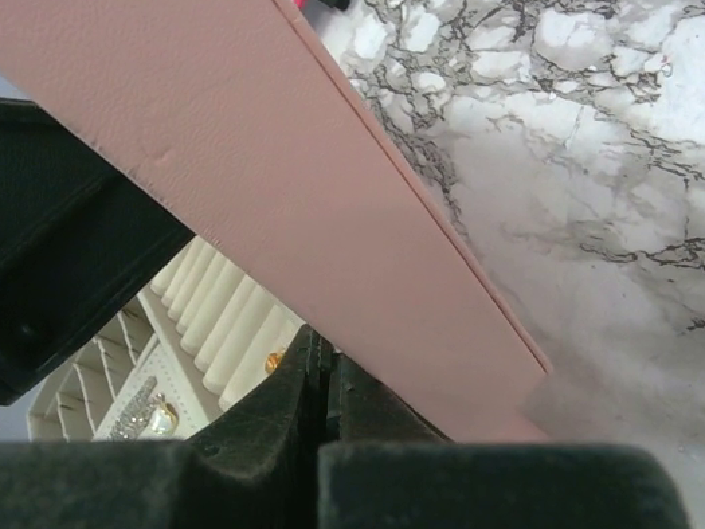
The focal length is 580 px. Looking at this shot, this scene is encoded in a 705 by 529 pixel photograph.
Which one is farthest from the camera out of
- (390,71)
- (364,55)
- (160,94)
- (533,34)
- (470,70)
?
(364,55)

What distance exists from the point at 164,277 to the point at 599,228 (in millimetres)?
198

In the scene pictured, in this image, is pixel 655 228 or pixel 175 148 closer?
pixel 175 148

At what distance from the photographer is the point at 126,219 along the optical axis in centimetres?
13.5

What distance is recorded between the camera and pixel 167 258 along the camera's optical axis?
0.141 m

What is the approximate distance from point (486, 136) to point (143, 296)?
176mm

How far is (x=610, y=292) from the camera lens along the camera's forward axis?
0.648 ft

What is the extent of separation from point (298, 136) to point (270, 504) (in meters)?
0.054

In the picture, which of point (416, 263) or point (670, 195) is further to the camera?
point (670, 195)

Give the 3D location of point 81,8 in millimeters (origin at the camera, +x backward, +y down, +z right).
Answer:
(-67, -29, -31)

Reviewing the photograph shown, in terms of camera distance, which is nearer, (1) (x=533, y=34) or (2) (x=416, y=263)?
(2) (x=416, y=263)

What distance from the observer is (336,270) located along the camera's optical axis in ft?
0.320

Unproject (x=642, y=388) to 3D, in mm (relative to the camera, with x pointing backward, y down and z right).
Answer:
(-183, 39, 92)

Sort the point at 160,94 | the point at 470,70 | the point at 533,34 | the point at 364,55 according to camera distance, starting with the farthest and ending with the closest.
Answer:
the point at 364,55 > the point at 470,70 > the point at 533,34 > the point at 160,94

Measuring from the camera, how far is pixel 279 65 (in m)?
0.080

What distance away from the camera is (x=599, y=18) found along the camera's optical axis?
22.2 cm

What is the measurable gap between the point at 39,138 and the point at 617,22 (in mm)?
200

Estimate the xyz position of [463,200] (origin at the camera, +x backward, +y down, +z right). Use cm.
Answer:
(-25.5, -2.8, 4.9)

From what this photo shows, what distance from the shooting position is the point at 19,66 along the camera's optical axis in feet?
0.220

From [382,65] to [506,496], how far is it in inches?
12.34

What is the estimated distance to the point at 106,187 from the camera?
0.131 m

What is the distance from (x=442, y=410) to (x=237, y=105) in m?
0.075

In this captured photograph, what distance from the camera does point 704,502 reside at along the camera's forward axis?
16.4 centimetres
